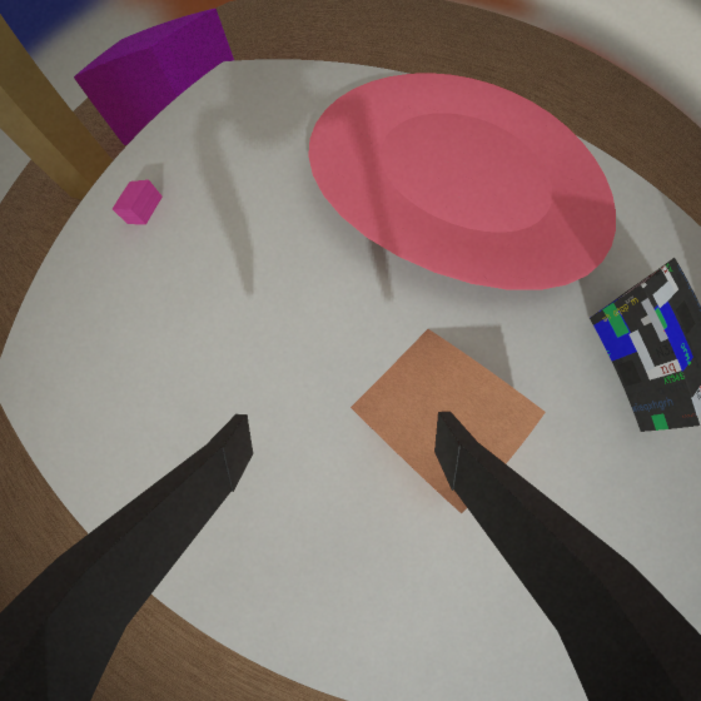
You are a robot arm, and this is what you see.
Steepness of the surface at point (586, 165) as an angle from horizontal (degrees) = 22
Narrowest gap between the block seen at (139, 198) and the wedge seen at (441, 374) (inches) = 9.5
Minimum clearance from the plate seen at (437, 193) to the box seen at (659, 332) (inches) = 1.0
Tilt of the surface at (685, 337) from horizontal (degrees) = 0
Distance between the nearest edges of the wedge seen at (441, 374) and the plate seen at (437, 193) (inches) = 1.4
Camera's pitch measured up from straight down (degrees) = 15
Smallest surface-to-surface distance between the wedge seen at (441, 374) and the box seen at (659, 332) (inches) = 3.5
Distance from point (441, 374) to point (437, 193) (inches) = 5.4
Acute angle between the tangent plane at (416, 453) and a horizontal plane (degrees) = 23
